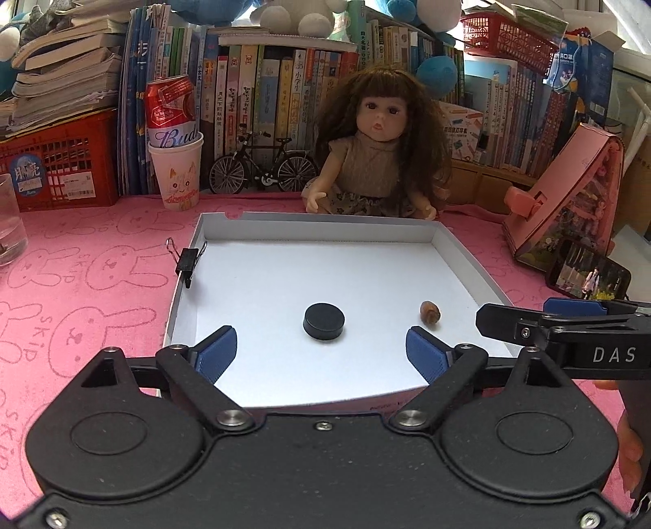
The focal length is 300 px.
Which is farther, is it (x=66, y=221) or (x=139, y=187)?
(x=139, y=187)

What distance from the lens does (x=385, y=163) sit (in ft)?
1.280

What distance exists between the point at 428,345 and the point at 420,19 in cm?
54.9

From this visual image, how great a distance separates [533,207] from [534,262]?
3.40 inches

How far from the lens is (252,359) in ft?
0.704

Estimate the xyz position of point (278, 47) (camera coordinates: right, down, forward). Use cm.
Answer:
(-6.8, -31.4, 37.6)

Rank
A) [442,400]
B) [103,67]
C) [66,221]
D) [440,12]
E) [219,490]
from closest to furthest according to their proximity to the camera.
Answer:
1. [219,490]
2. [442,400]
3. [103,67]
4. [66,221]
5. [440,12]

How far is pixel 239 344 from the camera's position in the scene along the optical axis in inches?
8.77

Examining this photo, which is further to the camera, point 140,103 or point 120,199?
point 120,199

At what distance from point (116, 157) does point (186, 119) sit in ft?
0.537

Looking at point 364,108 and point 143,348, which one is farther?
point 364,108

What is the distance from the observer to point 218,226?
0.329 m

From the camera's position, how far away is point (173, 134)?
32.0 cm

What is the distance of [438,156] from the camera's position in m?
0.381

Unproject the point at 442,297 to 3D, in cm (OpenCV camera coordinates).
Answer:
(12.9, 4.5, 30.8)

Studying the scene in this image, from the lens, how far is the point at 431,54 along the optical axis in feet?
1.385

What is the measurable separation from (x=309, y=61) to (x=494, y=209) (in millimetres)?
437

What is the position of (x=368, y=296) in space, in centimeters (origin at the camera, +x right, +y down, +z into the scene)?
(4.4, 3.9, 29.5)

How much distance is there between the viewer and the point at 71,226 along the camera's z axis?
1.048 ft

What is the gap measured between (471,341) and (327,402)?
0.171m

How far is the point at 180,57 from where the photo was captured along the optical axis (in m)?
0.332

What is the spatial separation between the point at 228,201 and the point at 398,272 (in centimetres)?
26.1

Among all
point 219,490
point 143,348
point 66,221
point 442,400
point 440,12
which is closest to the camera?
point 219,490
